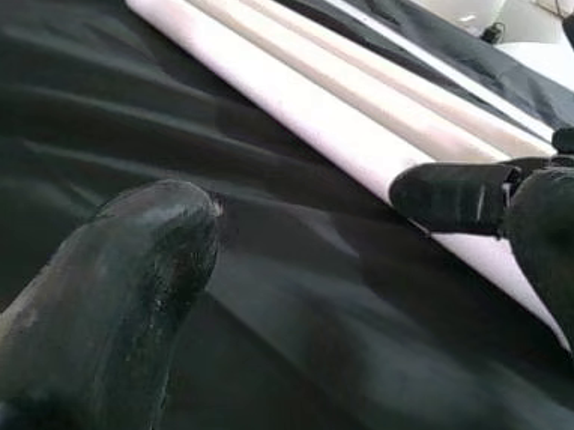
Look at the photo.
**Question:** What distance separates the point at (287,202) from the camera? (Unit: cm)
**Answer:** 32.2 centimeters

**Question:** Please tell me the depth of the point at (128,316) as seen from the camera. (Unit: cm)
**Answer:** 6.7 centimeters

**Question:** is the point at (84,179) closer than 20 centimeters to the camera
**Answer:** no

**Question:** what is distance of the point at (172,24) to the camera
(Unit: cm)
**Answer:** 42.2 centimeters

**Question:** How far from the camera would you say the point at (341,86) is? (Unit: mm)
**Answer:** 369 millimeters

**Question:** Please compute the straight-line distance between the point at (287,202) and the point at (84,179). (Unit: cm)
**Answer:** 10.2 centimeters

